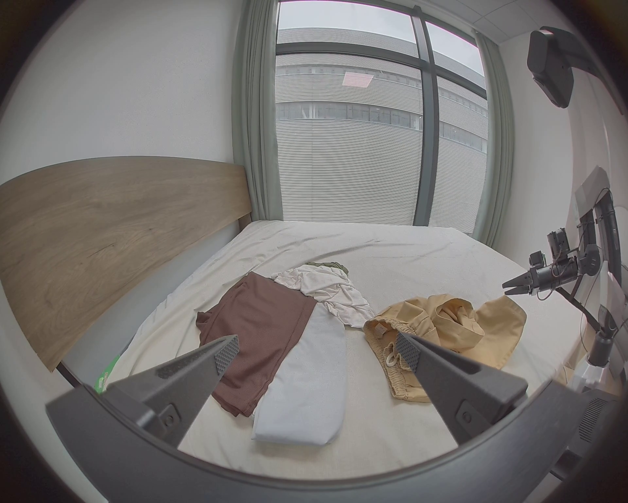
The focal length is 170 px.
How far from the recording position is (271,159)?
3.886 ft

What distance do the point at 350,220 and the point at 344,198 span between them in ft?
0.675

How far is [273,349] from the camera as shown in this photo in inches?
12.56

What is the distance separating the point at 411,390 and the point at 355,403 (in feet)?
0.373

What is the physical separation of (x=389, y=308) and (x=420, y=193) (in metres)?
1.444

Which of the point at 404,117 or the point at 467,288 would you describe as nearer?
the point at 467,288

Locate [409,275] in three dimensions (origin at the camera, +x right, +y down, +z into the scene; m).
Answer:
(0.398, 0.101, 0.642)

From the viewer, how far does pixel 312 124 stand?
1216mm

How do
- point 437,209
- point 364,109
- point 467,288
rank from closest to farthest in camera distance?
point 467,288 < point 364,109 < point 437,209

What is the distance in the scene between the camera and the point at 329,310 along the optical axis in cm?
43.8

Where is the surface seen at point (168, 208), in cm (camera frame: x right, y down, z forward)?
(-55.3, -16.5, 51.1)

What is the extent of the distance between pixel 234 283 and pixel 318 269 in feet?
0.998

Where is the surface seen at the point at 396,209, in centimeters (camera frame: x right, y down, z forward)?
(79.1, -39.6, 148.2)

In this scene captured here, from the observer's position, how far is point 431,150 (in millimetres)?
1173

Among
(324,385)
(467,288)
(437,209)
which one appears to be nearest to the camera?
(324,385)

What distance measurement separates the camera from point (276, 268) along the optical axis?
67.8 centimetres

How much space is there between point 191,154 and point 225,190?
0.307 meters

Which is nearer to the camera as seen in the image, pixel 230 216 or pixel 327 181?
pixel 230 216

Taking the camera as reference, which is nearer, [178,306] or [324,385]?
[324,385]

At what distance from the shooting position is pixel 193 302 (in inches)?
17.57

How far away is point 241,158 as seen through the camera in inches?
46.79

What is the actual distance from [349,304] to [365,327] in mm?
91

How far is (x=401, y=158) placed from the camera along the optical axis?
4.283ft
